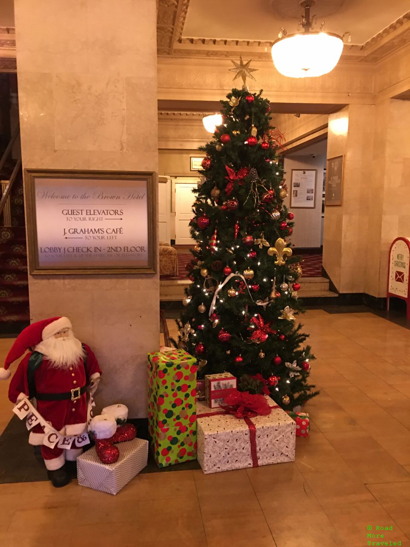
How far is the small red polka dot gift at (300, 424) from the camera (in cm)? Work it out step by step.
Endpoints: (297, 411), (306, 437)
True size ~ 17.9 cm
Size in the image = sqrt((306 - 297)**2 + (437 - 411)**2) = 28 px
Focal length ~ 430 px
Distance from the camera = focal length * true size / size in the image = 430 * 17.9 / 28 = 274.9 cm
